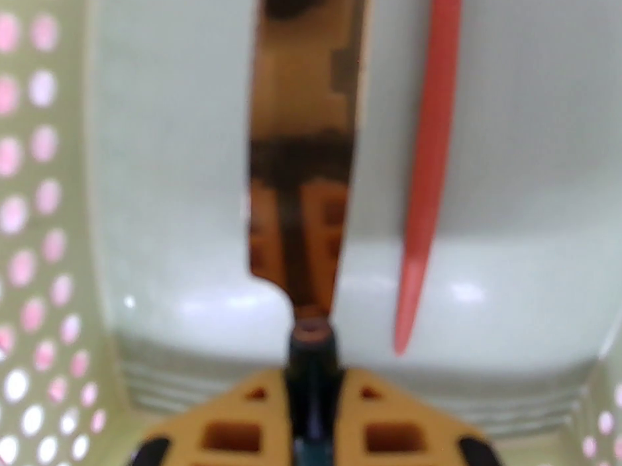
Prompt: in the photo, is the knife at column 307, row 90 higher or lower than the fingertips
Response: The knife at column 307, row 90 is higher in the photo.

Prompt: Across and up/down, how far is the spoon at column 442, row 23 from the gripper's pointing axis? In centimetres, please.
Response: The alignment correction needed for the spoon at column 442, row 23 in the gripper's frame is 3.0 centimetres to the right and 7.2 centimetres up.

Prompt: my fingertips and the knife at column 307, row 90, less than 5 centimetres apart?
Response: no

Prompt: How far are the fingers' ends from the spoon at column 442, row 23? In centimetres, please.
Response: Measured at the fingertips, my distance to the spoon at column 442, row 23 is 9.4 centimetres.

